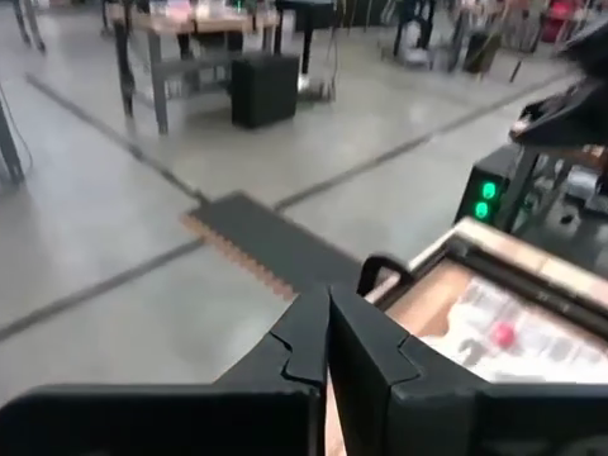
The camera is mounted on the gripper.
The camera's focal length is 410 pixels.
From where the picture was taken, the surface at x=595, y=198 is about 8.1 ft away.
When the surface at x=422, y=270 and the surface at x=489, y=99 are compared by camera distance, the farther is the surface at x=489, y=99.
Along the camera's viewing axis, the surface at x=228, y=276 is 6.6 ft out.
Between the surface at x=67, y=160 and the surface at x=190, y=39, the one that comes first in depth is the surface at x=67, y=160.
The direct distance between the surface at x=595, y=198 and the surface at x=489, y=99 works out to 9.2 ft.
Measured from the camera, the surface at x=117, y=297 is 6.1 ft away.
